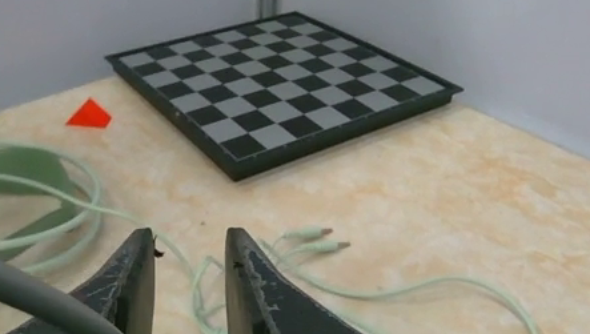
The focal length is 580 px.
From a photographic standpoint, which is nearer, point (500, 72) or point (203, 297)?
point (203, 297)

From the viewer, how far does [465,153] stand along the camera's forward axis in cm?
62.6

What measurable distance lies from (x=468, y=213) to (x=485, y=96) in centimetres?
22.5

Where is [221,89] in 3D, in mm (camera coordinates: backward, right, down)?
(-667, -87, -90)

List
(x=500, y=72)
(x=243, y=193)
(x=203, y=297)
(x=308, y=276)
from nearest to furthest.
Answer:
(x=203, y=297), (x=308, y=276), (x=243, y=193), (x=500, y=72)

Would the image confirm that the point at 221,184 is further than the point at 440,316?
Yes

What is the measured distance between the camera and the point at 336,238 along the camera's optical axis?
49.9 cm

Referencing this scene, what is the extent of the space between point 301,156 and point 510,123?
0.834 feet

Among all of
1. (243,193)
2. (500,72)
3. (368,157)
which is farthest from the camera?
(500,72)

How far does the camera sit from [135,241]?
12.8 cm

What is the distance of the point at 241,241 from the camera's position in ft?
0.444

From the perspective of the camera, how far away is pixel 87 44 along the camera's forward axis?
2.404 ft

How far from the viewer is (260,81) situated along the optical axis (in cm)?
68.9

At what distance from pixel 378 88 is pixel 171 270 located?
35.5 cm

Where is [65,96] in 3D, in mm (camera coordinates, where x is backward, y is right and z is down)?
(-676, -282, -87)

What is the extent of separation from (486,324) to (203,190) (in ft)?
0.853

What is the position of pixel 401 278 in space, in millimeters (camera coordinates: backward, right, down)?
(-466, 80, 87)

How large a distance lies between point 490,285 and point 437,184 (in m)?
0.133

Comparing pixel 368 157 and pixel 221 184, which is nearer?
pixel 221 184

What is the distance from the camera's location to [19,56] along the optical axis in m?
0.673

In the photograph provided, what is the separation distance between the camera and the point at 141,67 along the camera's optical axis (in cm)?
70.8

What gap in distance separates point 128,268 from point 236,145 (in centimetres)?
46.5

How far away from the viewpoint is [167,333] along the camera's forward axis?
1.314 feet
